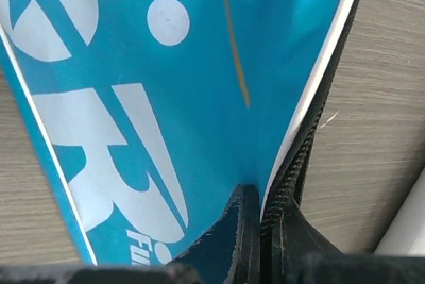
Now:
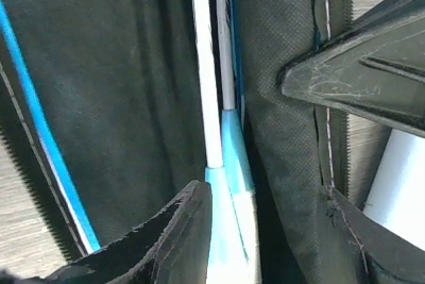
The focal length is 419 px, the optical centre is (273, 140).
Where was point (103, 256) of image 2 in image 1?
on the gripper
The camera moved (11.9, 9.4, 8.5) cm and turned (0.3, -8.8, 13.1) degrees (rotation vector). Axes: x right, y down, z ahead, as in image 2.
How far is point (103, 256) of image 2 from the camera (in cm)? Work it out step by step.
Same point in image 1: it moves with the camera, so can't triangulate
Depth by eye ≈ 8.3 cm
